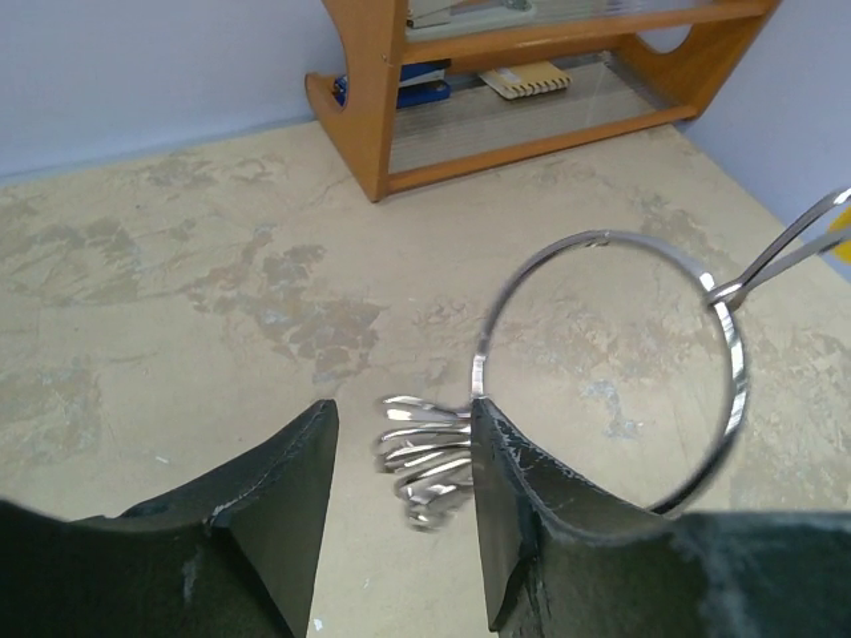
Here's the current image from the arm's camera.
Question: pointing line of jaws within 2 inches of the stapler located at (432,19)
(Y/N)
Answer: Y.

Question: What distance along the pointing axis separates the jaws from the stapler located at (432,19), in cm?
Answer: About 39.0 centimeters along the axis.

